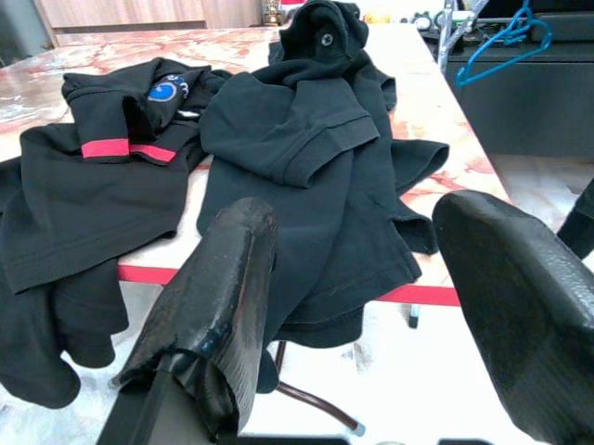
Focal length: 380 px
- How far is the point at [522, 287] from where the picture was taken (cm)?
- In this image, the depth of the point at [522, 287] is roughly 6.3 centimetres.
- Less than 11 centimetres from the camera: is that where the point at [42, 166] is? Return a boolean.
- false
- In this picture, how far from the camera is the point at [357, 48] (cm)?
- Relative to the camera, the point at [357, 48] sits at a depth of 36.1 centimetres.
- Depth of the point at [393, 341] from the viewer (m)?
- Looking through the camera, the point at [393, 341] is about 0.999 metres away.
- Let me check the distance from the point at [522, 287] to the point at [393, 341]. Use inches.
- Measured in 3D, the distance from the point at [522, 287] to the point at [393, 341] is 39.8 inches.
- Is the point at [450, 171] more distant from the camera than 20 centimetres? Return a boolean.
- true
